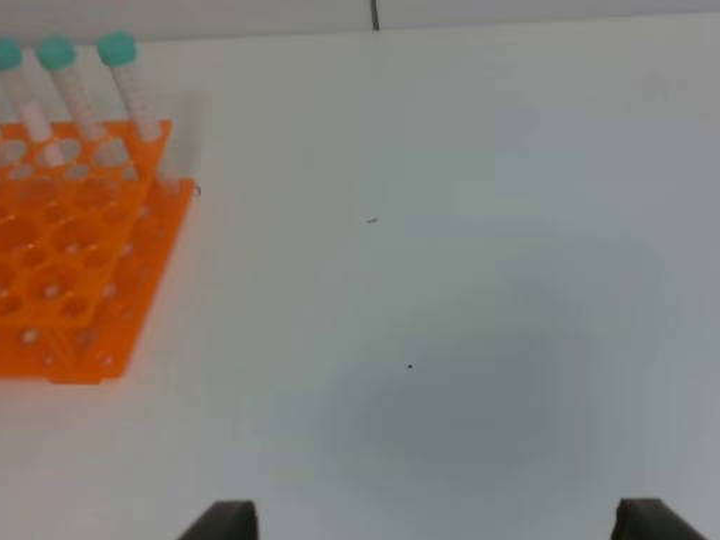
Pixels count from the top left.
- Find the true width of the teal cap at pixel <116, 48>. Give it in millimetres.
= 20
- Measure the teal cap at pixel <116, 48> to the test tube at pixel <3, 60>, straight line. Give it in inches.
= 2.6
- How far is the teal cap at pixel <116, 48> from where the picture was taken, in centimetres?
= 49.2
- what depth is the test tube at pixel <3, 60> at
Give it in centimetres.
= 49.5
